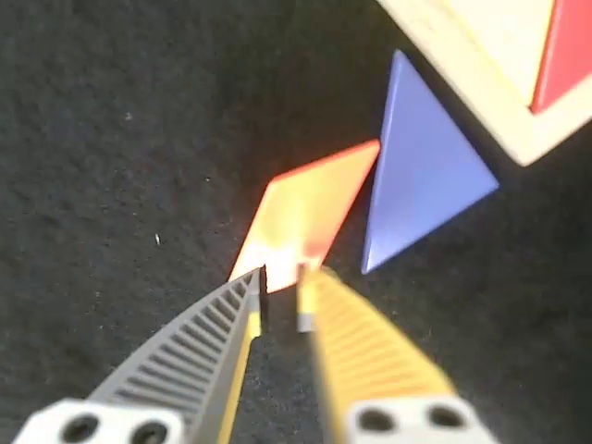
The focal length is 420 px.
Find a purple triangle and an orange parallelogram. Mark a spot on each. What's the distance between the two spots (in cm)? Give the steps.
Purple triangle: pixel (422, 171), depth ~ 12.7 cm
Orange parallelogram: pixel (310, 207), depth ~ 13.4 cm
Difference across the image ~ 3.5 cm
Depth difference = 13.4 - 12.7 = 0.7 cm
Straight-line distance = sqrt(difference across the image**2 + depth difference**2) = sqrt(3.5**2 + 0.7**2) = 3.6 cm
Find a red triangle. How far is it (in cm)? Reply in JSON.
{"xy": [566, 55], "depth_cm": 11.2}
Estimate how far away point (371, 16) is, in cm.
11.5
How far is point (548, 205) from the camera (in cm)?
12.7
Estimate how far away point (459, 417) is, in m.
0.073
